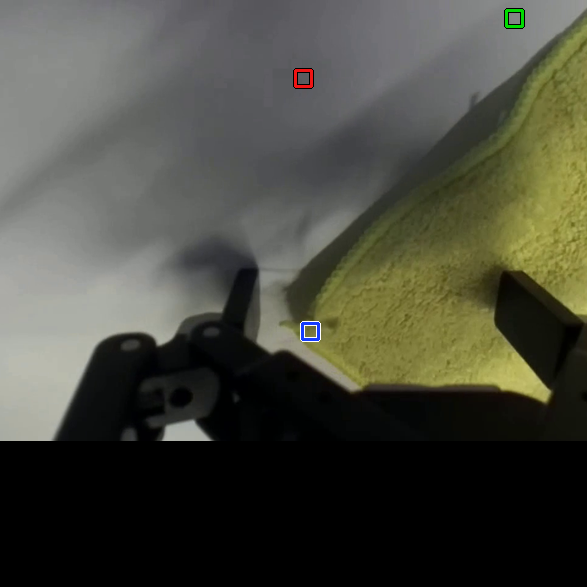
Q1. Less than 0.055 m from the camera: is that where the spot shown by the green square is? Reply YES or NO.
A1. NO

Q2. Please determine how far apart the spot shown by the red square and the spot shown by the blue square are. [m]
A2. Just about 0.091 m.

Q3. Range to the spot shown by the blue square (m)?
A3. It's about 0.168 m away.

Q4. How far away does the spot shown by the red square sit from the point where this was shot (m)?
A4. The camera is 0.130 m from the spot shown by the red square.

